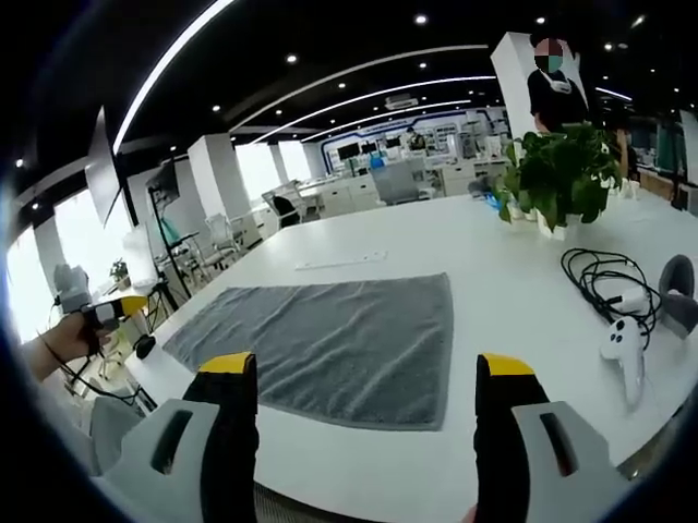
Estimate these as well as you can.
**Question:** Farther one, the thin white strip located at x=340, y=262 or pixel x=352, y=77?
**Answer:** pixel x=352, y=77

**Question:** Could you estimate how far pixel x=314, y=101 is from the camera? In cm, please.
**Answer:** 441.7 cm

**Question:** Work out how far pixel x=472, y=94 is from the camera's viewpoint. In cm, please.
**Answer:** 493.2 cm

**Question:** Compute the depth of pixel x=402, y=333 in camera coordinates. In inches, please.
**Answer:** 13.9 in

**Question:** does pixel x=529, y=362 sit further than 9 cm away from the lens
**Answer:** yes

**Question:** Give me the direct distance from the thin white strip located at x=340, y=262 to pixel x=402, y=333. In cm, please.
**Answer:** 36.5 cm

